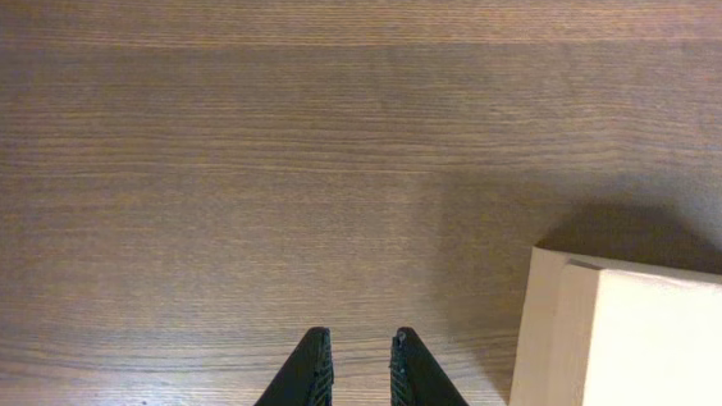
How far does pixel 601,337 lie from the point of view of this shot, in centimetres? 23.5
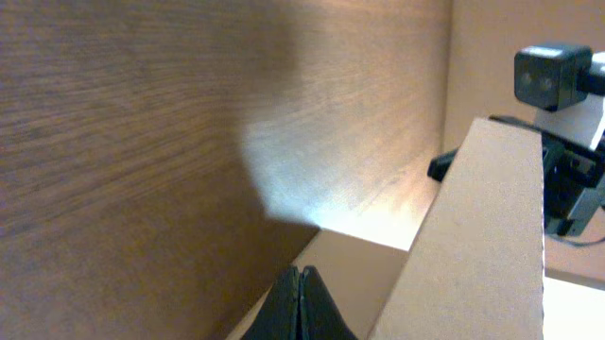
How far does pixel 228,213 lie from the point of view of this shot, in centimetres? 22.3
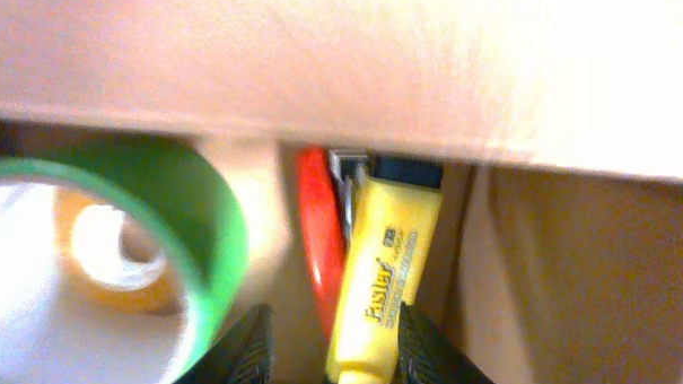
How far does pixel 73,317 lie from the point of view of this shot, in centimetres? 14.8
